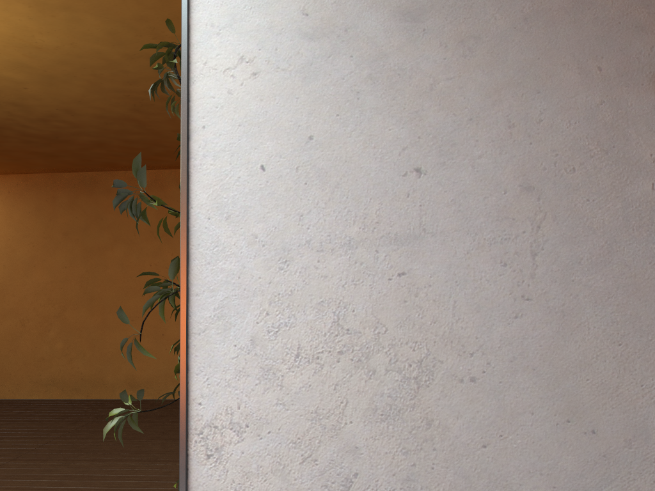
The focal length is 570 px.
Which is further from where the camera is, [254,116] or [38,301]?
[38,301]

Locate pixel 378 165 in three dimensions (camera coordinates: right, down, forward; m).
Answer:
(0.14, -0.22, 1.56)

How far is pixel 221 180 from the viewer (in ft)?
5.22

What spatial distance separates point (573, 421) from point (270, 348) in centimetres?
82

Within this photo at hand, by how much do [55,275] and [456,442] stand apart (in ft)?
23.7

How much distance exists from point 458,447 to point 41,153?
6421 millimetres

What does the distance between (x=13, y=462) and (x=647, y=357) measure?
16.1ft

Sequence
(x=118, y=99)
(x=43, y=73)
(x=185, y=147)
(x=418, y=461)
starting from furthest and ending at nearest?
(x=118, y=99) > (x=43, y=73) > (x=185, y=147) > (x=418, y=461)

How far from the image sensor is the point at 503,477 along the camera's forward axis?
4.85 feet

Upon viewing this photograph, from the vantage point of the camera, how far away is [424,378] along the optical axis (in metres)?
1.51

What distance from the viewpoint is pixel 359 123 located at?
1573mm

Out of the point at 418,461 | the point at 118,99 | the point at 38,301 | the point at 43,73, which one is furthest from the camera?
the point at 38,301

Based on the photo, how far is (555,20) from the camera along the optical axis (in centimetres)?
155

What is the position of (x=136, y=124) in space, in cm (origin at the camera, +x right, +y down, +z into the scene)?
(-184, -117, 545)

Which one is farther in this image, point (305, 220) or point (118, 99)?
point (118, 99)

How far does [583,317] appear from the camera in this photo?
4.89 ft

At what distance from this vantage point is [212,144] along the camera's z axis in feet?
5.25

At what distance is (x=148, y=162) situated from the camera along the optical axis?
707 cm

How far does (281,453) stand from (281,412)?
108mm

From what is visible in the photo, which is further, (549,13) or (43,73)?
(43,73)

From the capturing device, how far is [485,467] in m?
1.48

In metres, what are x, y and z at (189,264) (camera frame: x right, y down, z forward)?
(-0.38, 0.05, 1.58)

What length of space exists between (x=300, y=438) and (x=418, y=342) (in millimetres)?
407
